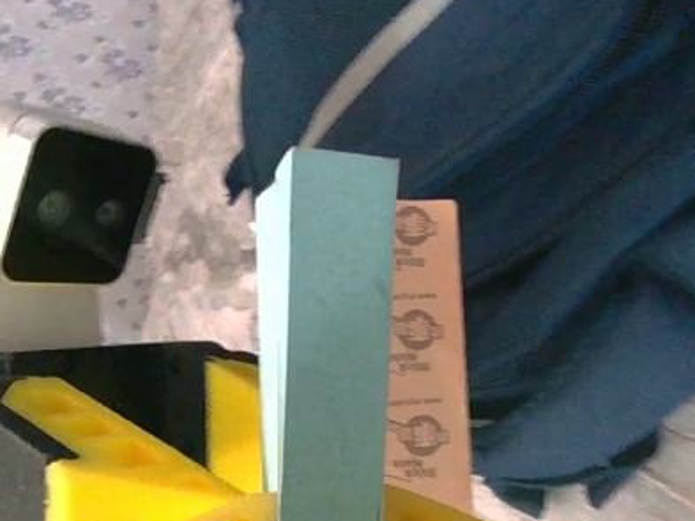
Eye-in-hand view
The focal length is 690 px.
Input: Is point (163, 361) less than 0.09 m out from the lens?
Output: No
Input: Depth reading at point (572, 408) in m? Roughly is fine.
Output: 0.21 m or so.
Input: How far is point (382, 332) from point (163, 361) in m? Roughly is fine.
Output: Somewhere around 0.12 m.
